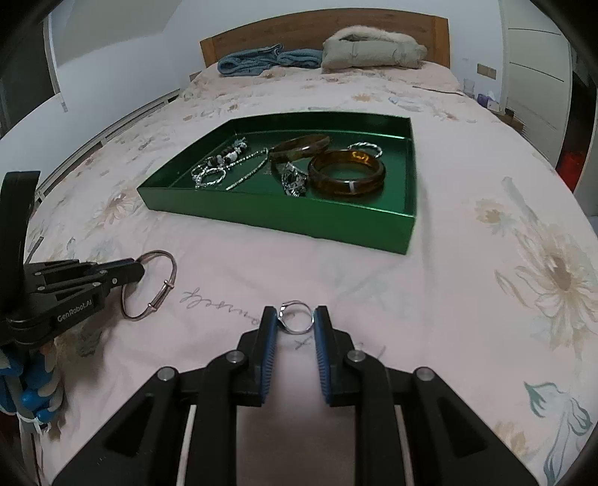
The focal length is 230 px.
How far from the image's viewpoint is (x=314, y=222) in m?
0.156

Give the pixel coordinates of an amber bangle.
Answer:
(345, 173)

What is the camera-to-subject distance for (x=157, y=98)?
143.4 cm

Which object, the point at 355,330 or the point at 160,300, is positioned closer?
the point at 355,330

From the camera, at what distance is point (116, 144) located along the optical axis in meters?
0.756

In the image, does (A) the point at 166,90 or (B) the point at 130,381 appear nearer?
(B) the point at 130,381

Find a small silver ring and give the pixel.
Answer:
(296,318)

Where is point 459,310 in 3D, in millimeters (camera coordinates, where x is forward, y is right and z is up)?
(108, 97, -34)

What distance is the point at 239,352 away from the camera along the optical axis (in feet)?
0.250

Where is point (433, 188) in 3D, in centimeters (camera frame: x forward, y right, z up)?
(18.3, 12.9, 6.0)

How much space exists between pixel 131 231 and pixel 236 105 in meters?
0.510

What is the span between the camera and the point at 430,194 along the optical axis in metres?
0.178

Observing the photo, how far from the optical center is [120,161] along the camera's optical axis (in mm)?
475

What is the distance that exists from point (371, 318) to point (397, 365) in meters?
0.031

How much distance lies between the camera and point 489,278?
0.114 metres

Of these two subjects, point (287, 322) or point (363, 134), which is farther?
point (363, 134)

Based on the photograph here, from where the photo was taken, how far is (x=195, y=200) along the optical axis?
0.193 meters

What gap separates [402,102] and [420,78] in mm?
584

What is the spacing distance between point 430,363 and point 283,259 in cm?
11.3
